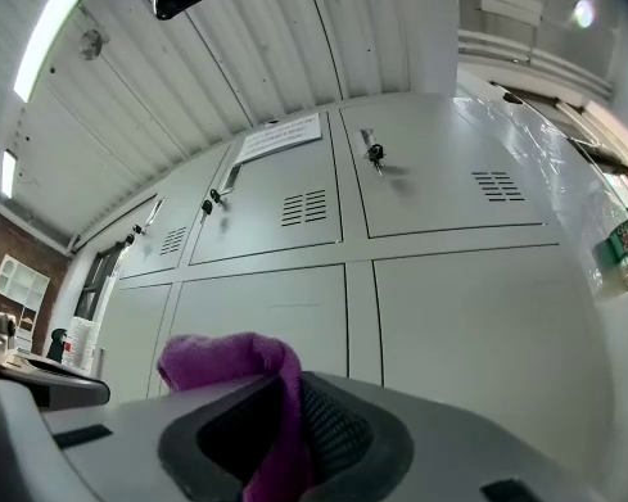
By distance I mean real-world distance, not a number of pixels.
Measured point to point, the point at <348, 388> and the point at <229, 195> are 0.38 meters apart.
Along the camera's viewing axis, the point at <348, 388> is 0.08 meters out.
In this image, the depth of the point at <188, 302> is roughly 0.25 meters.
